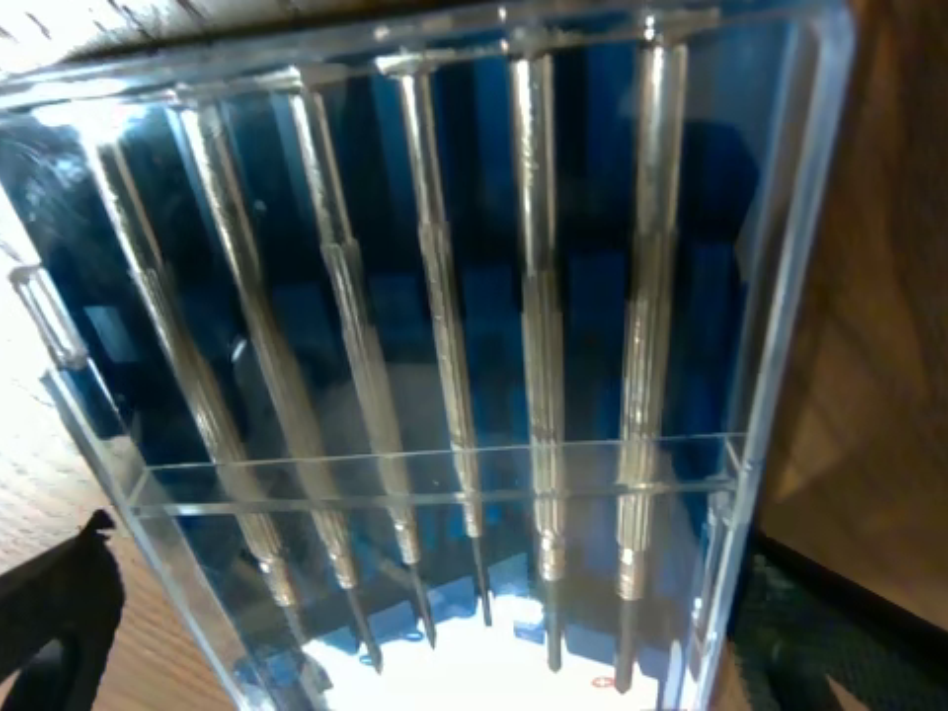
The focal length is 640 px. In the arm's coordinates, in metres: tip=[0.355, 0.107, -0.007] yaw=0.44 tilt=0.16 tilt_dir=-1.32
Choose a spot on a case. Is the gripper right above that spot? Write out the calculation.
Case: pixel (403, 245)
Spot straight below the gripper: (411, 587)
Offset right in the picture ≈ -0.001 m
Offset up in the picture ≈ 0.055 m
Picture right, in the arm's axes = (cos(yaw), sin(yaw)) = (cos(0.44), sin(0.44)) = (0.905, 0.426)
Picture up, in the arm's axes = (-sin(yaw), cos(yaw)) = (-0.426, 0.905)
Move = offset right × picture right + offset up × picture up = -0.001 × (0.905, 0.426) + 0.055 × (-0.426, 0.905) = (-0.024, 0.049) m
New position = tip + move = (0.355, 0.107) + (-0.024, 0.049) = (0.331, 0.156) m
Length of the move = √((-0.024)² + 0.049²) = 0.055 m
Lined up (within 0.02 m)? 0.055 ≥ 0.02, so no
